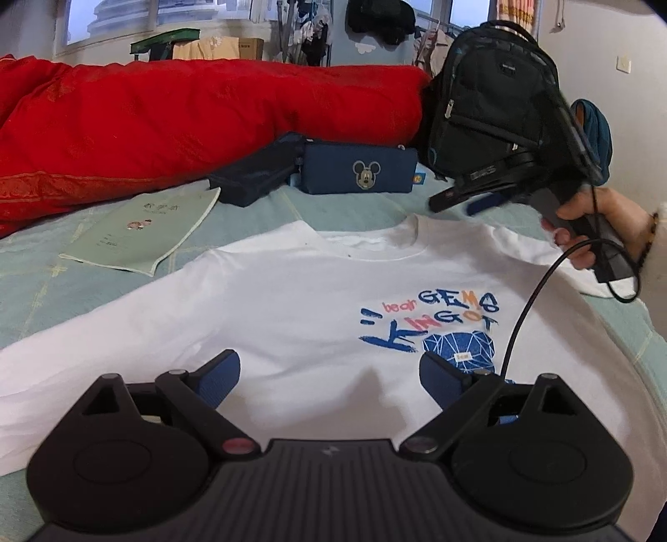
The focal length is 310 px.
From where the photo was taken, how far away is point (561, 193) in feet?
0.701

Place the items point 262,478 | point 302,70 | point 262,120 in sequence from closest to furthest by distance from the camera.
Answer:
point 262,478
point 262,120
point 302,70

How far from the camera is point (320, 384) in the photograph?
193mm

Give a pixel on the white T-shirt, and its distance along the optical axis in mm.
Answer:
[271, 317], 235 mm

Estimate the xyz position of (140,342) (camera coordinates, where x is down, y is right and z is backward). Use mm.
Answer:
(44, -138, -195)

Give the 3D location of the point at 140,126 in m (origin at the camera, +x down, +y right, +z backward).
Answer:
(-0.260, -0.317, -0.404)

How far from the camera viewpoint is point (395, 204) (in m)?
0.458

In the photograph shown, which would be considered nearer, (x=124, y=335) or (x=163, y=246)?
(x=124, y=335)

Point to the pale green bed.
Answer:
[50, 292]

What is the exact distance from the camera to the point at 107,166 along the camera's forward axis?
0.364 meters

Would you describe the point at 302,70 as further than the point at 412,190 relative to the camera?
Yes

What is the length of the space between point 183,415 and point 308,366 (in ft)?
0.450

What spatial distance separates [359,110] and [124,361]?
608 mm

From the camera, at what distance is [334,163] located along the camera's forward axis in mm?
448

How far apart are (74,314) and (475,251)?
0.437 metres

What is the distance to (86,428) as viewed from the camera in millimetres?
53

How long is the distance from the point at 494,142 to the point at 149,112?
0.692 metres

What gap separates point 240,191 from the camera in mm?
402

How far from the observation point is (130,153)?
0.387m
